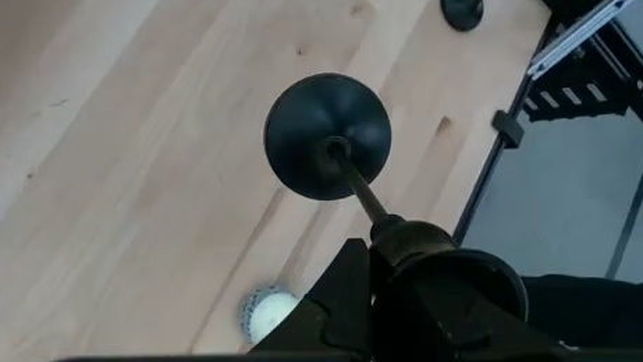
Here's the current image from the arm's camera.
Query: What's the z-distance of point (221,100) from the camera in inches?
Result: 17.1
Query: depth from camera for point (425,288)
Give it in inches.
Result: 3.1
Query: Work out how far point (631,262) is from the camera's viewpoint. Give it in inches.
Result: 88.2
